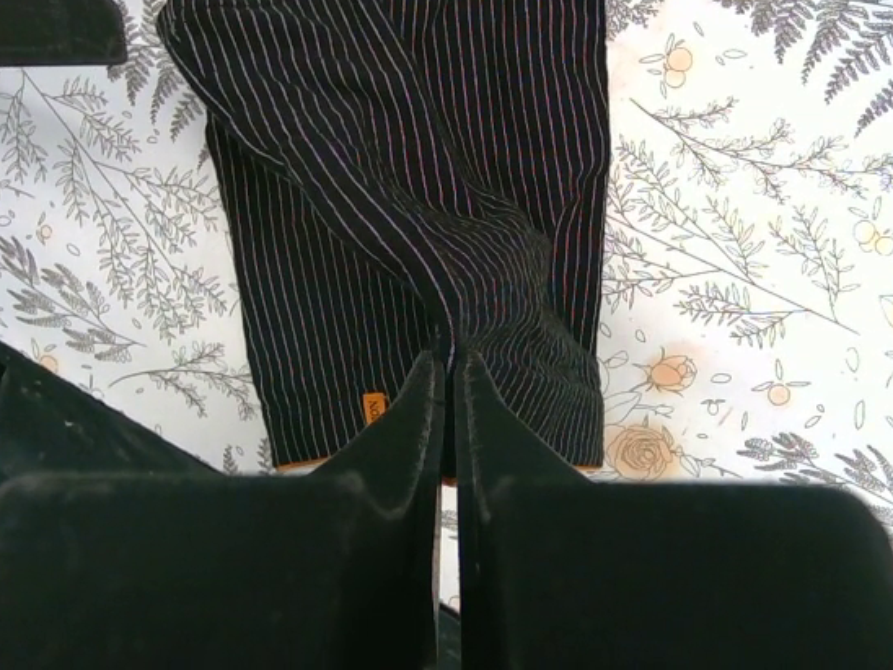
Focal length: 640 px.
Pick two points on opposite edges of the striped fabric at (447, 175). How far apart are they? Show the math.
True size ≈ 17.1 cm
Edges: (219, 174), (606, 176)
Size in pixels = √((606 − 219)² + (176 − 174)²) = 387 px
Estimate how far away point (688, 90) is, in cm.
26.6
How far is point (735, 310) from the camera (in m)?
0.275
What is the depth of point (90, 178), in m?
0.303
